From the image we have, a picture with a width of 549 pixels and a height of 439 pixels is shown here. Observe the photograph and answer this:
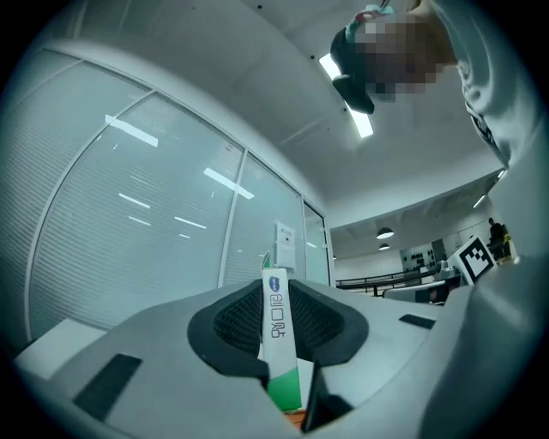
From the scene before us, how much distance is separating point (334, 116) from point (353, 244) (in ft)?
19.127

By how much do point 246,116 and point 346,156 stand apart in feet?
8.234

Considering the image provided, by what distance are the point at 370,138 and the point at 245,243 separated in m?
3.392

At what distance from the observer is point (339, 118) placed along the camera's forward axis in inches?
79.70

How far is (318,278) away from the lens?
1972 mm

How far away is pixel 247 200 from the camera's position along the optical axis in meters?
1.201

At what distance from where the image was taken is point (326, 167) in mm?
3193

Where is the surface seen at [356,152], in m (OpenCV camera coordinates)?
(1.967, -1.639, 2.687)

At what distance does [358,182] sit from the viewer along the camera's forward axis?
9.491 feet

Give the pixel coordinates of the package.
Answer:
(278,324)

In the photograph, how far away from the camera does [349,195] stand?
2942mm

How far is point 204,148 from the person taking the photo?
0.961 metres

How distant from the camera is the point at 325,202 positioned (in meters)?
3.230

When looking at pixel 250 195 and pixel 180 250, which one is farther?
pixel 250 195

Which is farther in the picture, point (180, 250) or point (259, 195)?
point (259, 195)

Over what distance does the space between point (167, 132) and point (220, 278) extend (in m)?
1.182

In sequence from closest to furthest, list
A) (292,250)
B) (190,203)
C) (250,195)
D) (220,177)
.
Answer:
(190,203), (220,177), (250,195), (292,250)

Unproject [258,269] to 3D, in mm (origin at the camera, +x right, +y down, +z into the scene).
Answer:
(-155, 445, 1077)
